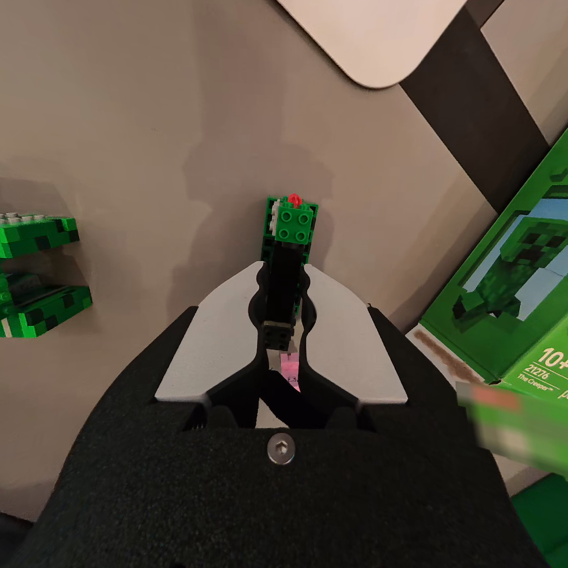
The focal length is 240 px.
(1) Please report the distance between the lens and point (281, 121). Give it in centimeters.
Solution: Approx. 15.1 cm.
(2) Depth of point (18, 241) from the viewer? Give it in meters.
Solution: Approx. 0.128 m.
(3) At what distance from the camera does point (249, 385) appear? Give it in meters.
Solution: Approx. 0.069 m.
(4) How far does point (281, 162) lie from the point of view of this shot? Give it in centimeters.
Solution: Approx. 15.9 cm.
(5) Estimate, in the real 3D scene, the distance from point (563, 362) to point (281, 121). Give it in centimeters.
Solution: Approx. 21.5 cm.
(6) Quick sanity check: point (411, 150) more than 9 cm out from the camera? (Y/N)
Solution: Y.
